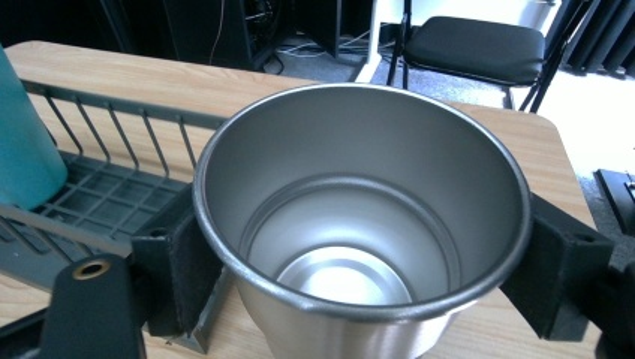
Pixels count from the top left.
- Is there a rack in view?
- yes
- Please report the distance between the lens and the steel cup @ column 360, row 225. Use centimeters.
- around 13.4 cm
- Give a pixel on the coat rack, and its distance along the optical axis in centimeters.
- not in view
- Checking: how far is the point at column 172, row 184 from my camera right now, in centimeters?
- around 23.6 cm
